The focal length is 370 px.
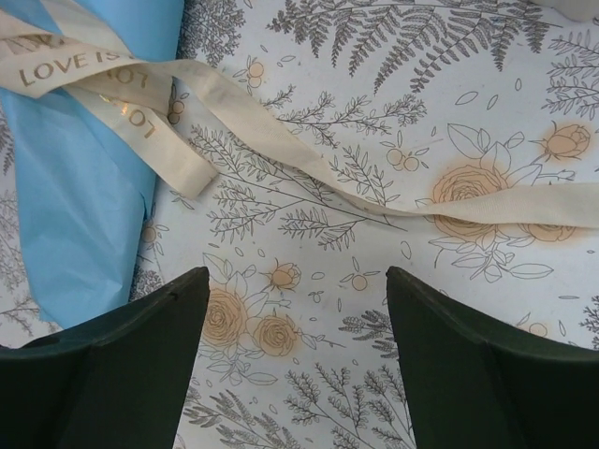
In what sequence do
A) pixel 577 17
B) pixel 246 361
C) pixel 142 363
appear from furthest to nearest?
1. pixel 246 361
2. pixel 577 17
3. pixel 142 363

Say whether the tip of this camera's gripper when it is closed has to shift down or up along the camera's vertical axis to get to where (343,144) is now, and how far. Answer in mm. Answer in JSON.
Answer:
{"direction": "up", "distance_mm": 70}

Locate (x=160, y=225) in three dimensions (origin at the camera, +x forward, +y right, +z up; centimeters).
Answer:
(25.7, -9.8, 0.2)

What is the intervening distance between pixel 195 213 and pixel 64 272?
9.1 cm

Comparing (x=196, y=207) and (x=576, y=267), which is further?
(x=196, y=207)

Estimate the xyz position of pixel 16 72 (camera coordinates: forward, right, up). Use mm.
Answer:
(183, -143, 79)

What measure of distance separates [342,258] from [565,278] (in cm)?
11.9

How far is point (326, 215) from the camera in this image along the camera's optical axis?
0.738 feet

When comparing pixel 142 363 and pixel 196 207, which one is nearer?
pixel 142 363

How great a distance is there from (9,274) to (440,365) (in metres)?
0.341

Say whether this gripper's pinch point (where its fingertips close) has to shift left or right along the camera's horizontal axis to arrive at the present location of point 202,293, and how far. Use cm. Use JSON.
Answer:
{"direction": "left", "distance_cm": 3.6}

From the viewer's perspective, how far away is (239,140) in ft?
0.787

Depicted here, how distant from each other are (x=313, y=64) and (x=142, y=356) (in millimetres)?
196

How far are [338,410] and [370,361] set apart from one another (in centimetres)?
3.8

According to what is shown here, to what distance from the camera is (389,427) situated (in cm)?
21.8

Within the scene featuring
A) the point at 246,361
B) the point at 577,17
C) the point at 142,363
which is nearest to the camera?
the point at 142,363

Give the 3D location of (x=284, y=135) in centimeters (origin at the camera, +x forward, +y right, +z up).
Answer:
(22.8, -1.0, 5.8)

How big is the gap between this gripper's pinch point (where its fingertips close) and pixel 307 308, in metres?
0.086

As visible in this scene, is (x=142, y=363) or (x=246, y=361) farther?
(x=246, y=361)

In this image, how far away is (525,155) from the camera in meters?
0.195

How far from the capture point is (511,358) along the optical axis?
6.1cm

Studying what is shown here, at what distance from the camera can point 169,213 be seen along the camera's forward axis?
10.04 inches

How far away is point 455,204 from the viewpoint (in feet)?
0.671

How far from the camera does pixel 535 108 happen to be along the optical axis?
7.62 inches

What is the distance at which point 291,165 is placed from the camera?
0.227 meters

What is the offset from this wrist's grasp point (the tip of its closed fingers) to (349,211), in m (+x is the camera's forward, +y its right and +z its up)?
(0.072, 0.031, 0.029)

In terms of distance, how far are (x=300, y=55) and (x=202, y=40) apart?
7.1 cm
